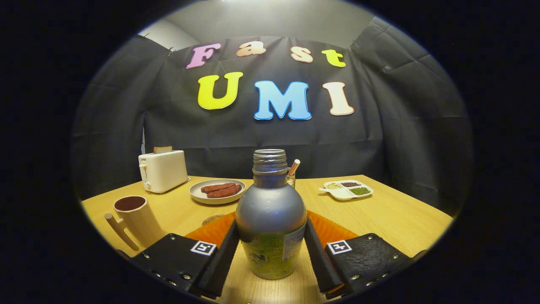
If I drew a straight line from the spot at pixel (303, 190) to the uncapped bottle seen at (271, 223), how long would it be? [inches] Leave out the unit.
16.0
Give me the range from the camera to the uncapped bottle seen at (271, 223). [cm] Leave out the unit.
9.1
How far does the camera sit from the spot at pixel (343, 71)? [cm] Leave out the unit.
74.9
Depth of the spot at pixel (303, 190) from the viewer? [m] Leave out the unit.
0.475
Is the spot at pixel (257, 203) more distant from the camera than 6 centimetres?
yep
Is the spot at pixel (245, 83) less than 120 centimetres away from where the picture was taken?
yep
